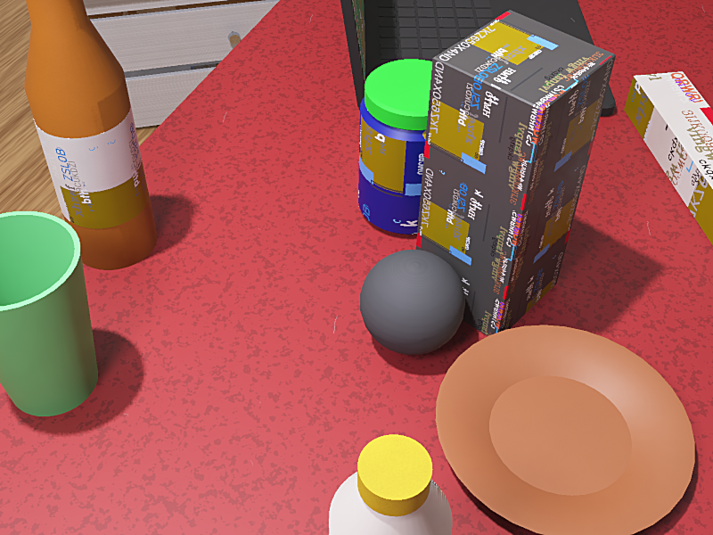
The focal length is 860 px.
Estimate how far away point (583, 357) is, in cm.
54.7
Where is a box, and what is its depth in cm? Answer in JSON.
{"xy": [508, 160], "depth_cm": 47.3}
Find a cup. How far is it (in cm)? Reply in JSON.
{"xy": [46, 322], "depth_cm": 46.0}
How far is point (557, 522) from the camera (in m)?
0.464
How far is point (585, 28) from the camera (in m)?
0.830
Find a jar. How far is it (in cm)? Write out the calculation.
Pixel: (393, 144)
Opposite edges: (383, 228), (398, 60)
Apparent size = sqrt((398 - 383)^2 + (228 - 60)^2) = 169 px
Real size: about 12.0 cm
Depth = focal length * real size / apparent size = 860 * 12.0 / 169 = 61.1 cm
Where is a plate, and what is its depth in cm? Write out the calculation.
Pixel: (565, 432)
Opposite edges: (438, 429), (691, 429)
Apparent size = 691 - 438 = 253 px
Real size: about 14.8 cm
Depth = focal length * real size / apparent size = 860 * 14.8 / 253 = 50.3 cm
